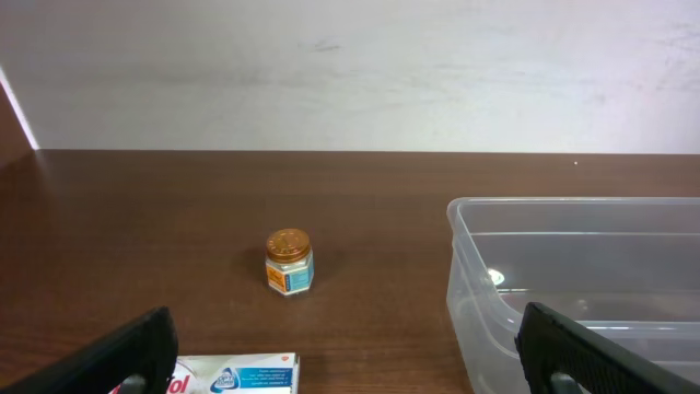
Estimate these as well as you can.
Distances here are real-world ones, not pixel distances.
Distance (pixel [76, 253], pixel [376, 165])	416 mm
nearer item, pixel [63, 227] vs pixel [664, 204]	pixel [664, 204]
closest between pixel [45, 188] and pixel [306, 224]	pixel [306, 224]
sensor-to-pixel [395, 336] distance	299 mm
pixel [376, 165] depth from viewpoint	590 mm
